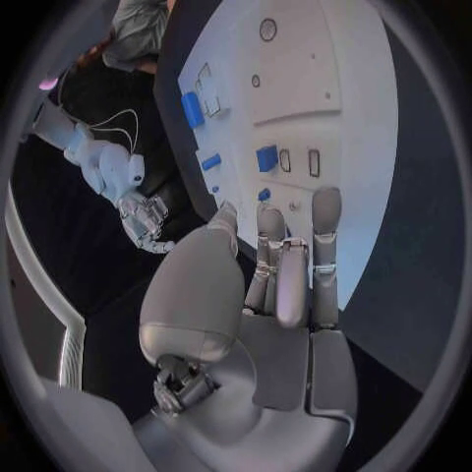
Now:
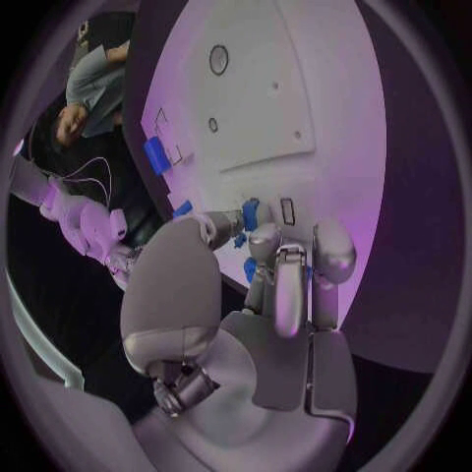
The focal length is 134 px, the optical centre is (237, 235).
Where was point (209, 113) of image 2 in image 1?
[254, 71]
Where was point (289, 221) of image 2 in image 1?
[314, 173]
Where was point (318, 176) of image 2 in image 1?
[342, 134]
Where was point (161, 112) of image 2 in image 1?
[206, 66]
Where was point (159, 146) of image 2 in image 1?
[196, 100]
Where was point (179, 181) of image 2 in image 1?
[211, 134]
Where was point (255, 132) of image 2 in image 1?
[292, 90]
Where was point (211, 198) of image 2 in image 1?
[242, 150]
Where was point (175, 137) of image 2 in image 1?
[216, 89]
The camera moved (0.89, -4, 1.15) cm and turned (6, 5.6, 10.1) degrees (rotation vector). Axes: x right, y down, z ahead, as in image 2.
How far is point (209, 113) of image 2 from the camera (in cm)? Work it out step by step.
In image 1: (254, 71)
Lens distortion: too large to triangulate
Estimated depth ≈ 10.9 cm
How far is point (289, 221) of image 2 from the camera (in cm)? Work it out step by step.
In image 1: (314, 173)
Lens distortion: too large to triangulate
Estimated depth ≈ 12.1 cm
